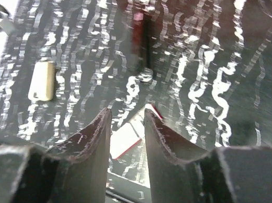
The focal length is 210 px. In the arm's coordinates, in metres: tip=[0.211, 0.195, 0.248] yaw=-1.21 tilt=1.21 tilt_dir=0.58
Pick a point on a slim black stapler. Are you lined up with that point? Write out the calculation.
Slim black stapler: at (142, 43)
Spot straight below the gripper: (199, 133)
Offset right in the picture ~ -0.076 m
Offset up in the picture ~ 0.164 m
Picture right, in the arm's axes = (cos(yaw), sin(yaw)) = (cos(-1.21), sin(-1.21)) = (0.353, -0.936)
Picture up, in the arm's axes = (-sin(yaw), cos(yaw)) = (0.936, 0.353)
Move = offset right * picture right + offset up * picture up = -0.076 * (0.353, -0.936) + 0.164 * (0.936, 0.353) = (0.127, 0.129) m
Goal = tip + move = (0.211, 0.195) + (0.127, 0.129) = (0.338, 0.324) m
Distance to move = sqrt(0.127**2 + 0.129**2) = 0.181 m
Lined up (within 0.02 m)? 0.181 >= 0.02, so no
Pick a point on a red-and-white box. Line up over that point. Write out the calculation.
Red-and-white box: at (129, 135)
Spot straight below the gripper: (199, 133)
Offset right in the picture ~ -0.129 m
Offset up in the picture ~ 0.001 m
Picture right, in the arm's axes = (cos(yaw), sin(yaw)) = (cos(-1.21), sin(-1.21)) = (0.353, -0.936)
Picture up, in the arm's axes = (-sin(yaw), cos(yaw)) = (0.936, 0.353)
Move = offset right * picture right + offset up * picture up = -0.129 * (0.353, -0.936) + 0.001 * (0.936, 0.353) = (-0.045, 0.121) m
Goal = tip + move = (0.211, 0.195) + (-0.045, 0.121) = (0.166, 0.316) m
Distance to move = sqrt((-0.045)**2 + 0.121**2) = 0.129 m
Lined up to begin with (within 0.02 m)? 0.129 >= 0.02, so no
